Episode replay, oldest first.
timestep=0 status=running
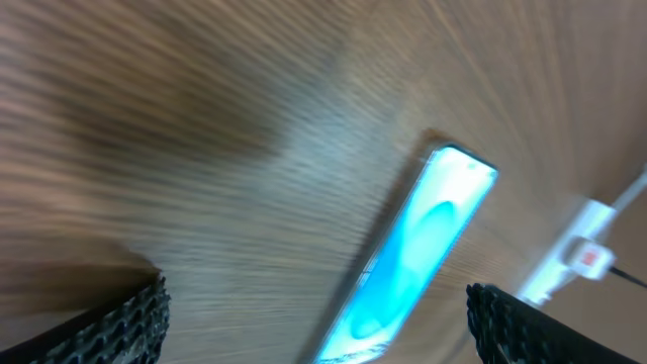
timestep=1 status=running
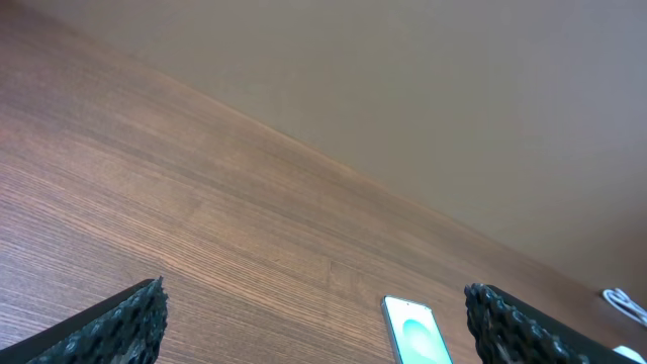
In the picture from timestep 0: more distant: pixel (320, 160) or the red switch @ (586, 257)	The red switch @ (586, 257)
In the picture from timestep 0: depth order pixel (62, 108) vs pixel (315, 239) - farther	Pixel (315, 239)
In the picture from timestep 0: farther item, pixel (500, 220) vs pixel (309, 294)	Pixel (500, 220)
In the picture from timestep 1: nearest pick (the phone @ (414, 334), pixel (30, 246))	Pixel (30, 246)
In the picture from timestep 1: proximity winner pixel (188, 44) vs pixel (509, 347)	Pixel (509, 347)
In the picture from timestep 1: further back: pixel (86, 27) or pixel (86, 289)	Pixel (86, 27)
